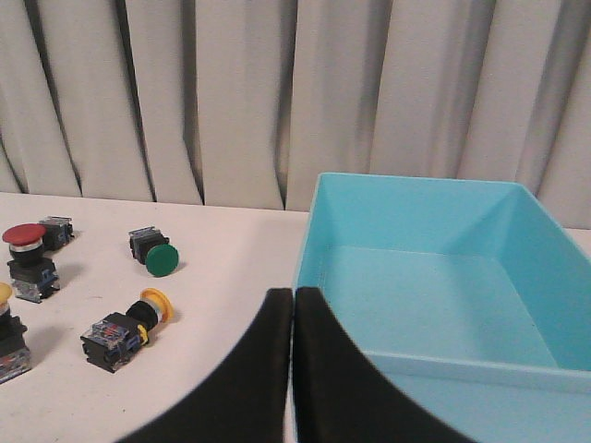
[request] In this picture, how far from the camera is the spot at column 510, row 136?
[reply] About 58.9 cm.
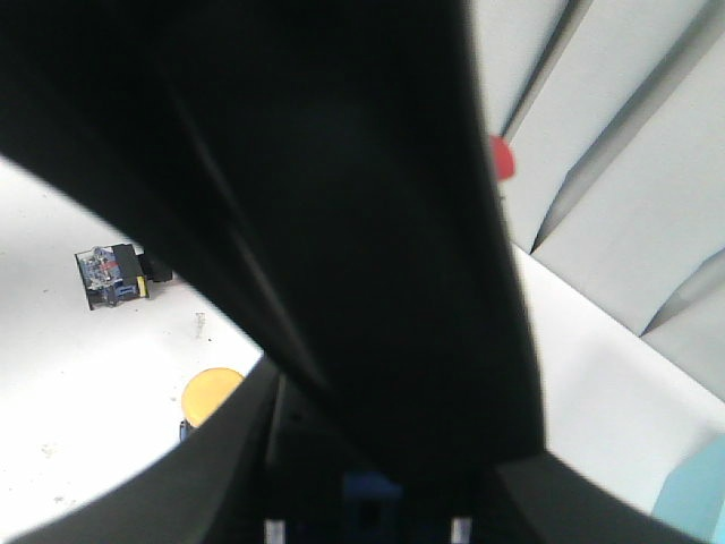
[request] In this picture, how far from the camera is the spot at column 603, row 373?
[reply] About 50.1 cm.
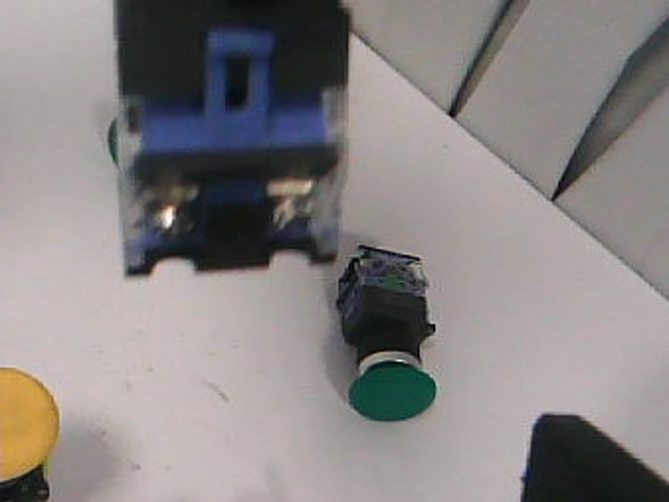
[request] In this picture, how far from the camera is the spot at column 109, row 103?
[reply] About 50.4 cm.
